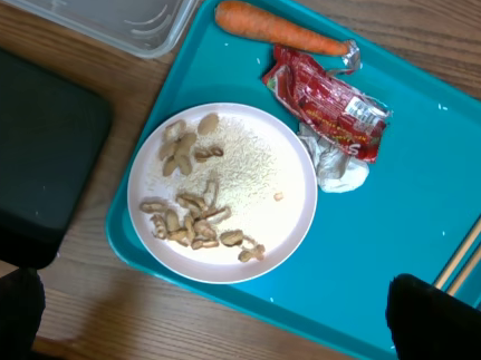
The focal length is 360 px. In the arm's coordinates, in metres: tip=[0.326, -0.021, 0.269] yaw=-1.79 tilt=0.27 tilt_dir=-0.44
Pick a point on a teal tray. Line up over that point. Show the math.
Teal tray: at (390, 227)
Spot straight below the gripper: (199, 141)
Offset right in the picture ≈ 0.208 m
Offset up in the picture ≈ -0.094 m
Picture right, in the arm's axes = (cos(yaw), sin(yaw)) = (cos(-1.79), sin(-1.79)) = (-0.217, -0.976)
Picture up, in the arm's axes = (-sin(yaw), cos(yaw)) = (0.976, -0.217)
Move = offset right × picture right + offset up × picture up = 0.208 × (-0.217, -0.976) + (-0.094) × (0.976, -0.217) = (-0.137, -0.183) m
Goal = tip + move = (0.326, -0.021) + (-0.137, -0.183) = (0.189, -0.204) m
Distance to move = √((-0.137)² + (-0.183)²) = 0.229 m
Already lined up (within 0.02 m)? 0.229 ≥ 0.02, so no
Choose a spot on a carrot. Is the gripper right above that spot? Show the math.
Carrot: at (249, 21)
Spot straight below the gripper: (199, 141)
Offset right in the picture ≈ 0.044 m
Offset up in the picture ≈ 0.110 m
Picture right, in the arm's axes = (cos(yaw), sin(yaw)) = (cos(-1.79), sin(-1.79)) = (-0.217, -0.976)
Picture up, in the arm's axes = (-sin(yaw), cos(yaw)) = (0.976, -0.217)
Move = offset right × picture right + offset up × picture up = 0.044 × (-0.217, -0.976) + 0.110 × (0.976, -0.217) = (0.098, -0.067) m
Goal = tip + move = (0.326, -0.021) + (0.098, -0.067) = (0.424, -0.088) m
Distance to move = √(0.098² + (-0.067)²) = 0.119 m
Lined up (within 0.02 m)? 0.119 ≥ 0.02, so no
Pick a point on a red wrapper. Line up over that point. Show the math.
Red wrapper: at (328, 104)
Spot straight below the gripper: (199, 141)
Offset right in the picture ≈ 0.124 m
Offset up in the picture ≈ 0.039 m
Picture right, in the arm's axes = (cos(yaw), sin(yaw)) = (cos(-1.79), sin(-1.79)) = (-0.217, -0.976)
Picture up, in the arm's axes = (-sin(yaw), cos(yaw)) = (0.976, -0.217)
Move = offset right × picture right + offset up × picture up = 0.124 × (-0.217, -0.976) + 0.039 × (0.976, -0.217) = (0.011, -0.129) m
Goal = tip + move = (0.326, -0.021) + (0.011, -0.129) = (0.337, -0.150) m
Distance to move = √(0.011² + (-0.129)²) = 0.129 m
Already lined up (within 0.02 m)? 0.129 ≥ 0.02, so no
